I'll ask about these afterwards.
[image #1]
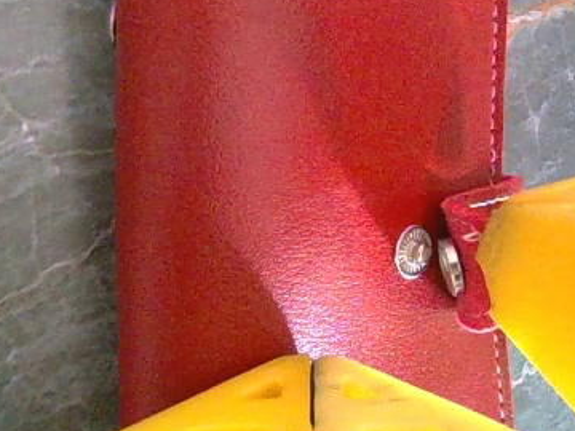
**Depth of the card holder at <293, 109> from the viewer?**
8.7 cm.

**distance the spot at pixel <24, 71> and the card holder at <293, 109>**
3.7 cm.

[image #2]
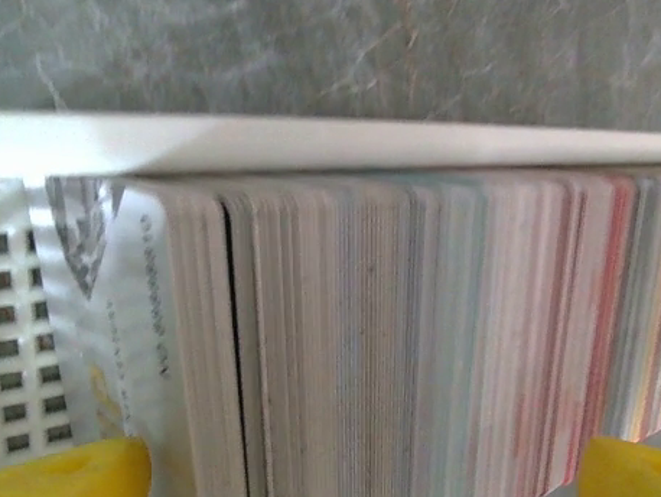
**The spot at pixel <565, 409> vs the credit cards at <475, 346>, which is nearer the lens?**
The credit cards at <475, 346>.

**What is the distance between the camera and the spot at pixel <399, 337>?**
10.2 cm.

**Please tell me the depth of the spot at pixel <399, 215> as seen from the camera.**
9.5 cm.

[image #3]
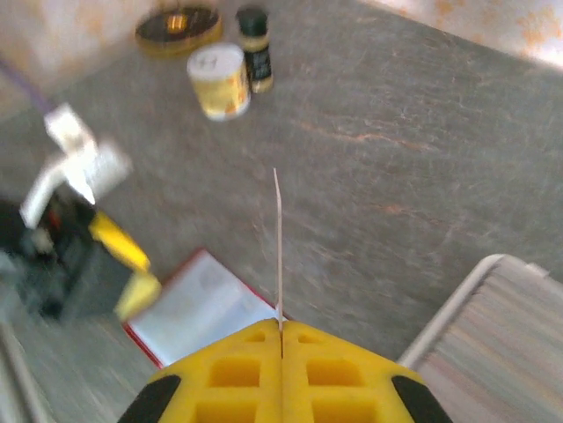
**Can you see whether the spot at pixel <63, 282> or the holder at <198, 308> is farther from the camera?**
The holder at <198, 308>.

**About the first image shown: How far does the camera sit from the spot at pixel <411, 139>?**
10.1 cm.

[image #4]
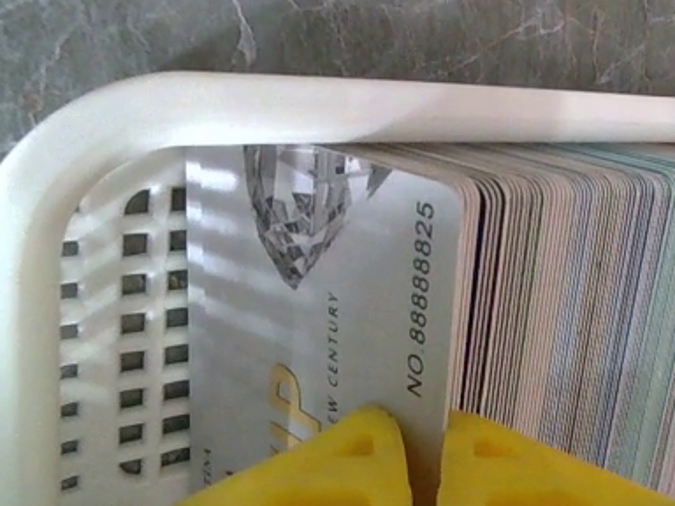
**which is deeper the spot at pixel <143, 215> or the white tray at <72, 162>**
The spot at pixel <143, 215>.

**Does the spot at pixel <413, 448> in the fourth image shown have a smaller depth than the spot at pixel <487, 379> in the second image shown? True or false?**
True.

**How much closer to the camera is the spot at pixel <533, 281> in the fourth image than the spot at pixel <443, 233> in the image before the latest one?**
26.0 cm.

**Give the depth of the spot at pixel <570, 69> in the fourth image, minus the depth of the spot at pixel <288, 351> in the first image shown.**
6.5 cm.

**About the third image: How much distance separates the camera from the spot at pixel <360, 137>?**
43.4 cm.

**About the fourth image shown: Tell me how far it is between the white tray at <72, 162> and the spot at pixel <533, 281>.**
5.8 cm.

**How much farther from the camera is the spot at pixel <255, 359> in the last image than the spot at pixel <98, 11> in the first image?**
2.5 cm.

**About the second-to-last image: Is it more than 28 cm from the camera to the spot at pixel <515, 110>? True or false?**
True.

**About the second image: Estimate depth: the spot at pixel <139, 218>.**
8.1 cm.

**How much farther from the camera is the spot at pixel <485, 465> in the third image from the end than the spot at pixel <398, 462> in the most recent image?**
4.8 cm.

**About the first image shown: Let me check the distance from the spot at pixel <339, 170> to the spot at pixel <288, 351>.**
2.8 cm.

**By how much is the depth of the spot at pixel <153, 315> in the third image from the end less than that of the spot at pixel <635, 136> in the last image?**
3.3 cm.

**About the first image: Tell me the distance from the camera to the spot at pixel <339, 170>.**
9.3 cm.

